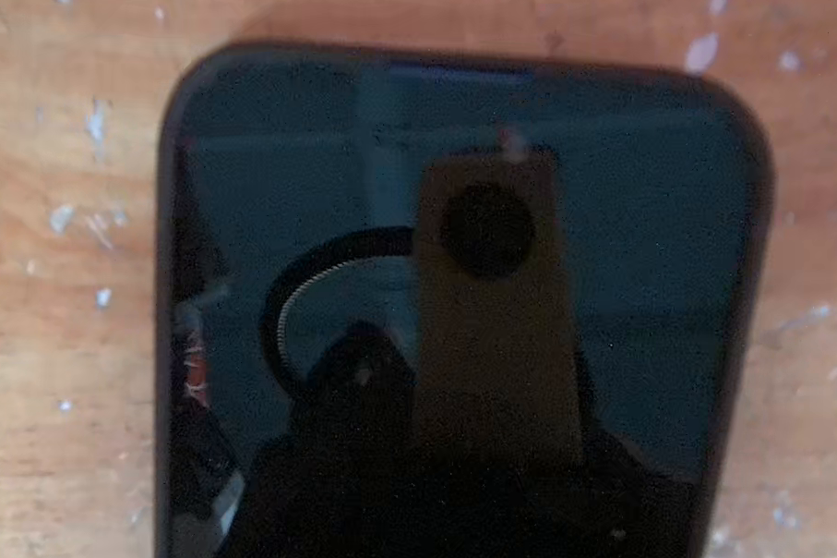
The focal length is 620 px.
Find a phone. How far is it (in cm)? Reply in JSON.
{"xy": [448, 397], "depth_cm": 8.2}
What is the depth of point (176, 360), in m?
0.09
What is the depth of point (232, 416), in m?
0.09
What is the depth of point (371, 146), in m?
0.08
